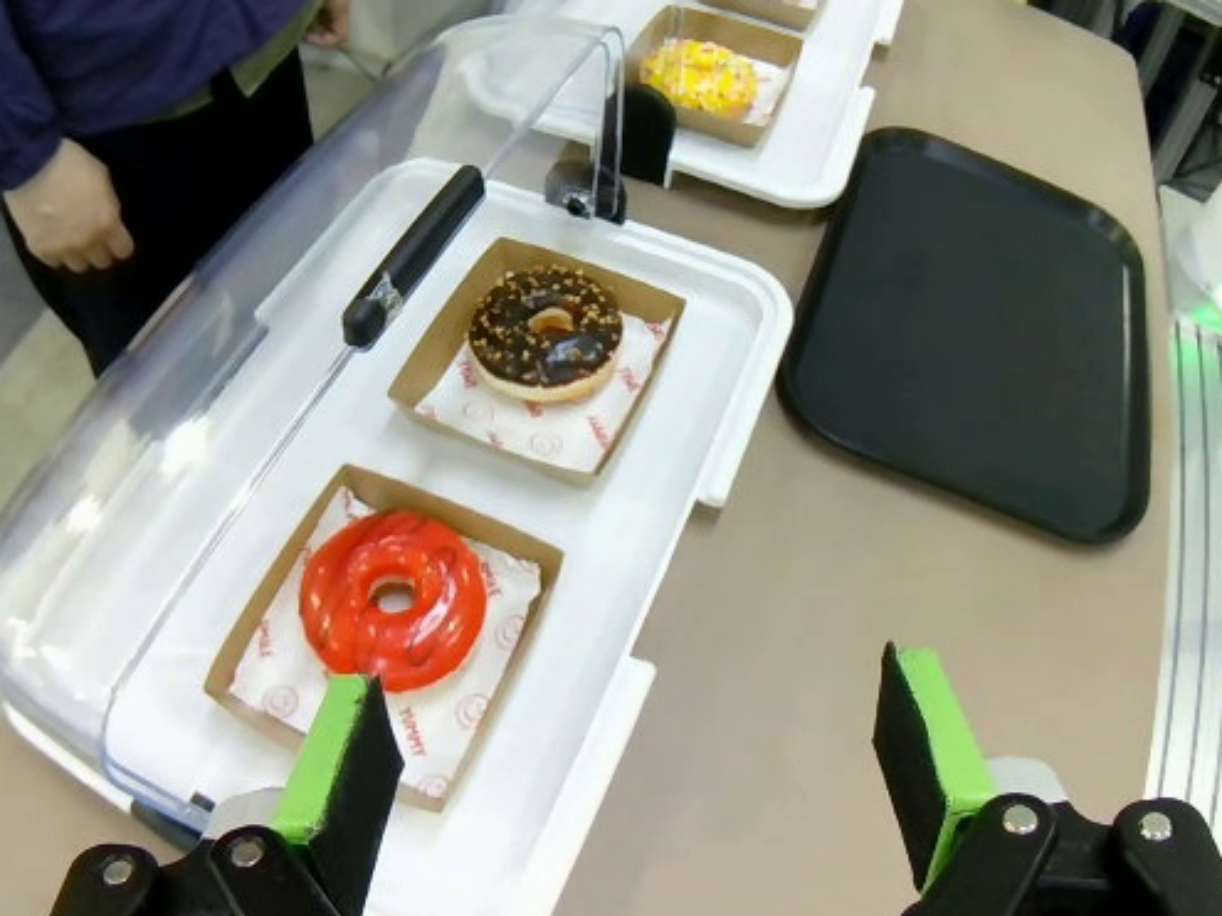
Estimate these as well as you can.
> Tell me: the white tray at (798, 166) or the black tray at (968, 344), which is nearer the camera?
The black tray.
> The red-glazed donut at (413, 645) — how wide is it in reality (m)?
0.091 m.
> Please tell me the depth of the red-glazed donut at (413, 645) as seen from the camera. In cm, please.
42.0 cm.
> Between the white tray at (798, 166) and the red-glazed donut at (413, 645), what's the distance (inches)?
18.5 in.
